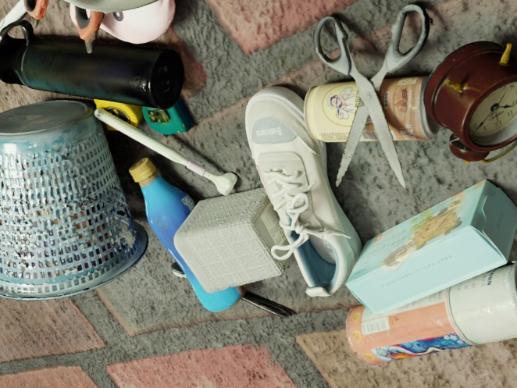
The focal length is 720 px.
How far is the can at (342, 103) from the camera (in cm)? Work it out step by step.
Edge pixels: (305, 117), (425, 109)
True span ≈ 11.4 cm
Span in pixels = √((425 − 305)² + (117 − 109)²) = 120 px
Depth = focal length × true span / span in pixels = 720 × 11.4 / 120 = 68.4 cm
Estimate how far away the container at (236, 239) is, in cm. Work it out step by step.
Edge pixels: (178, 253), (281, 227)
True span ≈ 12.5 cm
Span in pixels = √((281 − 178)² + (253 − 227)²) = 106 px
Depth = focal length × true span / span in pixels = 720 × 12.5 / 106 = 84.9 cm
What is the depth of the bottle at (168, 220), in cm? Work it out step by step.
Edge pixels: (141, 159), (224, 310)
True span ≈ 21.9 cm
Span in pixels = √((224 − 141)² + (310 − 159)²) = 172 px
Depth = focal length × true span / span in pixels = 720 × 21.9 / 172 = 91.7 cm
